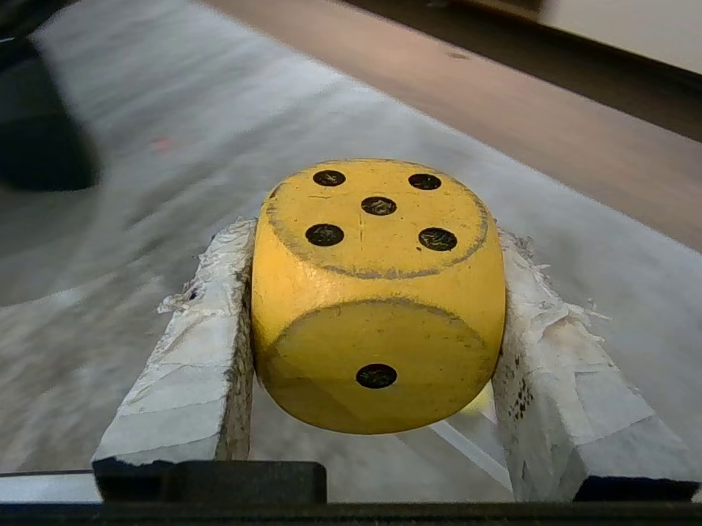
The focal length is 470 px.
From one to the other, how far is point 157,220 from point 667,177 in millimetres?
1084

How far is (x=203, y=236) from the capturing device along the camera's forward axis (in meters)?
0.91

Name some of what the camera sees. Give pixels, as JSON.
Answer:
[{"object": "yellow die", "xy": [377, 291]}]

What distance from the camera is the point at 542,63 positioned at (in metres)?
1.31

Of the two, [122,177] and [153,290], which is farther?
[122,177]

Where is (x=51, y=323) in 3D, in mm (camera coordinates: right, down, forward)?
(-565, 113, 857)

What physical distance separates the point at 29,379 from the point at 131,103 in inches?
32.88

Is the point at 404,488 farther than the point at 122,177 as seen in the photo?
No

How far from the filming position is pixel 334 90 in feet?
4.20

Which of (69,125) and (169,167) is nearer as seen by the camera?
(69,125)

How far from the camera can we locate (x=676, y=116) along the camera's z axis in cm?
113.3

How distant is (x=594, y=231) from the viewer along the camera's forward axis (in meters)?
0.93

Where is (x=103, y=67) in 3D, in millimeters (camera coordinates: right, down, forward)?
(-769, -607, 1426)

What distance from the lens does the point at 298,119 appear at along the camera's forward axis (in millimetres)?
1207

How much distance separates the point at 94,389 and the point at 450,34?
4.384 ft

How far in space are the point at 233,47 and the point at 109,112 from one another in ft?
1.43

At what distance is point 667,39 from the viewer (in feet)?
3.48

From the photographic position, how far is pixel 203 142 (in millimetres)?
1169
